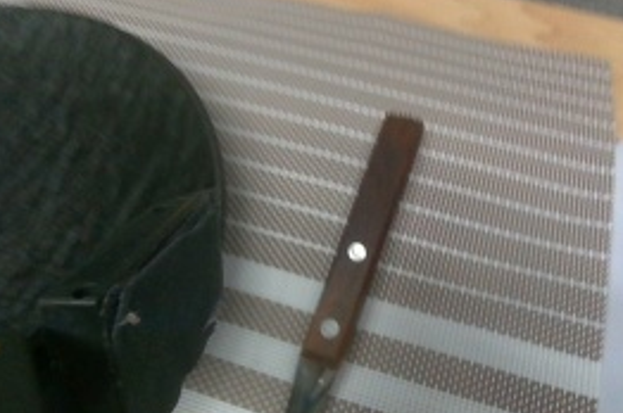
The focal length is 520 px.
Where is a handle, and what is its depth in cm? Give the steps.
Position in the image: (393, 153)
Opposite edges: (342, 233), (380, 246)
Apparent size = sqrt((380 - 342)^2 + (246 - 233)^2) = 40 px
Physical size ≈ 1.4 cm
Depth = focal length * physical size / apparent size = 520 * 1.4 / 40 = 18.2 cm
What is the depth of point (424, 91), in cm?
22.6
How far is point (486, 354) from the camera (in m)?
0.166
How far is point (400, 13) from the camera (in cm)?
27.0
